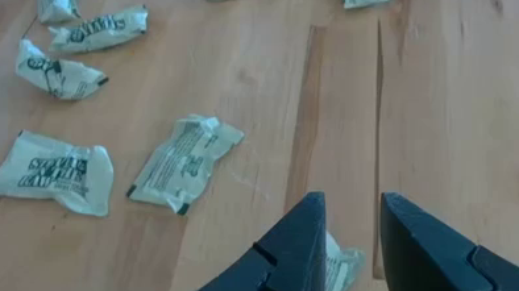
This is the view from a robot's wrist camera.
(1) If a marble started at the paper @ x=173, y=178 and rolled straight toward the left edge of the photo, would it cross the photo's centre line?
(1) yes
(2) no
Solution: (2)
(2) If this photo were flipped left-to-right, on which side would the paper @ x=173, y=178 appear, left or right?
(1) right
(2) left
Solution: (1)
